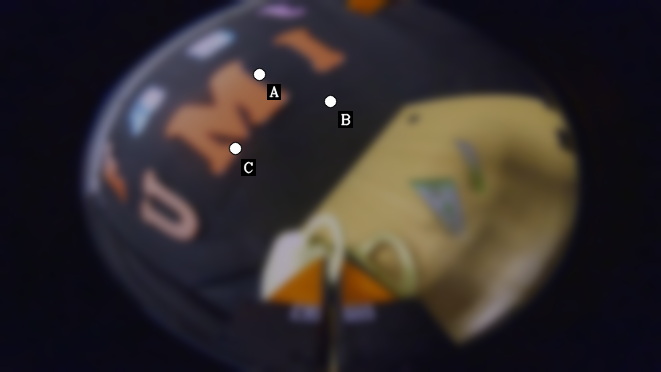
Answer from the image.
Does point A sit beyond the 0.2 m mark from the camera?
yes
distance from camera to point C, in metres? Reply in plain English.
I'd estimate 0.45 m.
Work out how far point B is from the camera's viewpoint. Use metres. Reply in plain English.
About 0.55 m from the camera.
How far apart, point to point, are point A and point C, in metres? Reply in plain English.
That's roughly 0.31 m.
